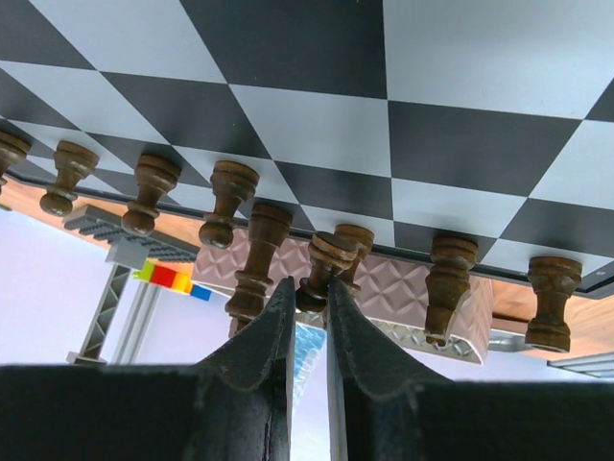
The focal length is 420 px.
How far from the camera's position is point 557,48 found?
6.0cm

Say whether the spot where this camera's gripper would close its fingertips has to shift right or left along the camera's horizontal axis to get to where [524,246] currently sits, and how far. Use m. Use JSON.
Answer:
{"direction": "right", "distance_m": 0.071}

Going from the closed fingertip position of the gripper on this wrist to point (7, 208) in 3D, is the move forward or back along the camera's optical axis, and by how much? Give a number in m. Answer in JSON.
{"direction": "forward", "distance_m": 0.387}

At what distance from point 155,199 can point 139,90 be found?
0.172 ft

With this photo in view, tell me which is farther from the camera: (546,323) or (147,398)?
(546,323)

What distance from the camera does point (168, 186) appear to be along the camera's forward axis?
15.2 cm

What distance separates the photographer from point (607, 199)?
9.6cm

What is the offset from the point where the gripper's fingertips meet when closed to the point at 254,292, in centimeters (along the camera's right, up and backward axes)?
(-2.3, -0.6, -1.7)

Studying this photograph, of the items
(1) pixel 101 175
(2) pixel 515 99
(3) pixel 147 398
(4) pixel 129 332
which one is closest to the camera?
(3) pixel 147 398

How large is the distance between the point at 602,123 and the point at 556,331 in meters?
0.09

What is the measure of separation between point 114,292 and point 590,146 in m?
0.45

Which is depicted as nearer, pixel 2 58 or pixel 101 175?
pixel 2 58

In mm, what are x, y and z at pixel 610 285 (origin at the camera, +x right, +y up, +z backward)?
(112, -20, -149)

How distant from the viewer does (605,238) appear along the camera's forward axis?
0.381 feet

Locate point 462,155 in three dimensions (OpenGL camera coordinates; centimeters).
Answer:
(3.6, 1.7, -9.4)

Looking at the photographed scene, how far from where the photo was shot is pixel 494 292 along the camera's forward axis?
0.30 metres

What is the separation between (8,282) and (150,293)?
27.8cm

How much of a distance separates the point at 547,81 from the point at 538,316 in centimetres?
10.2

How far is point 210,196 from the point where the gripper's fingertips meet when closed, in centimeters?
6.3

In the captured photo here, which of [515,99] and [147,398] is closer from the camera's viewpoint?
[147,398]

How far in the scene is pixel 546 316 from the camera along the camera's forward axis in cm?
13.9

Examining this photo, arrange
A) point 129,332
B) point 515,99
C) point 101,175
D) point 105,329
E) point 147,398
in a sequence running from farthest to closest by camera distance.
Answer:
point 129,332
point 105,329
point 101,175
point 515,99
point 147,398

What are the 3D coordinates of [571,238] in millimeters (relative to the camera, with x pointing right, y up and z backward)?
(80, -2, -123)

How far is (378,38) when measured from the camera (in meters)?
0.07

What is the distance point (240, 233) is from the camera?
25.2cm

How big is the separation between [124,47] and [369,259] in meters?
0.15

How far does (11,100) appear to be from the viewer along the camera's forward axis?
13.6 centimetres
